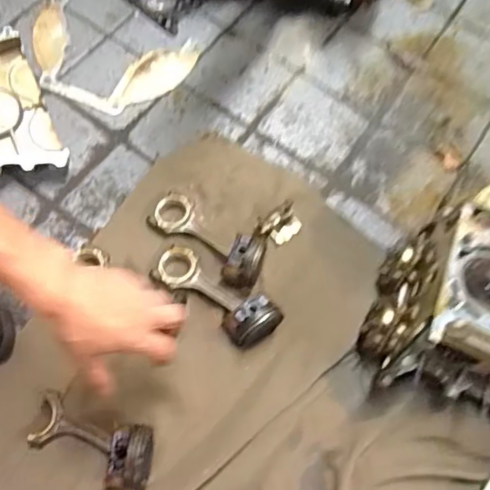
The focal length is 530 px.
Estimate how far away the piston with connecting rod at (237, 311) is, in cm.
71.4
